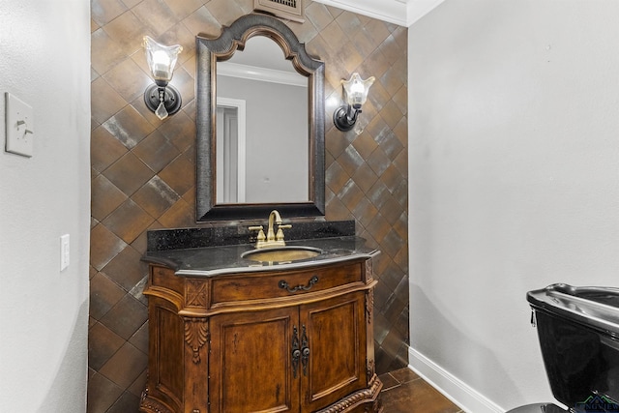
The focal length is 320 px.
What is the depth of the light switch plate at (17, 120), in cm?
78.1
